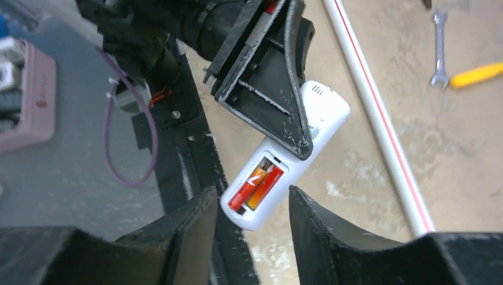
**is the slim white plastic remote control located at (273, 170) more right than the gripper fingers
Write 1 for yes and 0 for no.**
1

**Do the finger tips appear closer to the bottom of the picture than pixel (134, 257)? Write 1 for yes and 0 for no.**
0

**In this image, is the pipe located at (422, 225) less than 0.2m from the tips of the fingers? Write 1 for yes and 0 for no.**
0

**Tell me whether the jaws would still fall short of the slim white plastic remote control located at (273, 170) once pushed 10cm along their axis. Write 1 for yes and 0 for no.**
0

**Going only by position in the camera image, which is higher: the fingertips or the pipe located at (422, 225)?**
the fingertips

